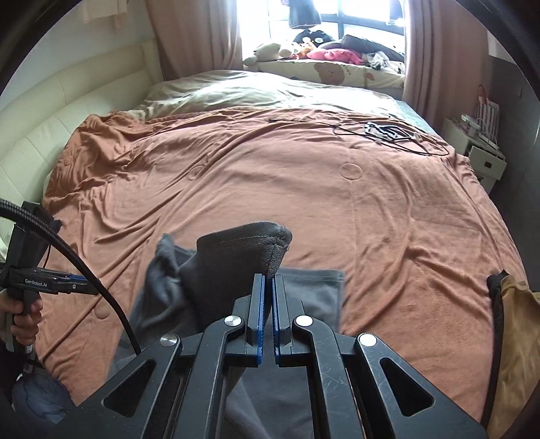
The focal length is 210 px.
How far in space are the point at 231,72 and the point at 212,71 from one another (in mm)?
139

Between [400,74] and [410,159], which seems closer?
[410,159]

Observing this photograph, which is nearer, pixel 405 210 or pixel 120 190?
pixel 405 210

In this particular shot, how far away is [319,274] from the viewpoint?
268mm

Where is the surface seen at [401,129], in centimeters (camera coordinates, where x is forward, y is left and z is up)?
(58.1, -45.4, 34.5)

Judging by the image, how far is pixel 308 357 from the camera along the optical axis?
67 millimetres

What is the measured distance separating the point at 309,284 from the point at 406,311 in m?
0.14

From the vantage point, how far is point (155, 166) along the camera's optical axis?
553mm

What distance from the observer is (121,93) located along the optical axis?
94.5 cm

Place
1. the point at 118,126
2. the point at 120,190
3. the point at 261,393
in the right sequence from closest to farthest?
1. the point at 261,393
2. the point at 120,190
3. the point at 118,126

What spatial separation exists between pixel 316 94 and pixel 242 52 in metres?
0.65

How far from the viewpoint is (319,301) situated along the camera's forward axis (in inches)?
9.31

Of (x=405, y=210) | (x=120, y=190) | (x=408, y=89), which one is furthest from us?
(x=408, y=89)

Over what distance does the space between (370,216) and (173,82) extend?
4.461 feet

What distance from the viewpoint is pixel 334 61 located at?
1.07 meters

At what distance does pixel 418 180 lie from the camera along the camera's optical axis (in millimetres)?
385

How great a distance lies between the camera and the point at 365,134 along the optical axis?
558mm

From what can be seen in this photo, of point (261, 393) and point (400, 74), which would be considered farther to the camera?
point (400, 74)

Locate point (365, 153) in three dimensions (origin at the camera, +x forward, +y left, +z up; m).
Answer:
(0.474, -0.236, 0.188)

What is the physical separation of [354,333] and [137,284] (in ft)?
1.00

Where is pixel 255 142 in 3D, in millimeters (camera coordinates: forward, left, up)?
(535, 39, 228)

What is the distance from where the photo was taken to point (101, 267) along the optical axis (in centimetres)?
29.7

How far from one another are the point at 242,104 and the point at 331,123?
1.279ft
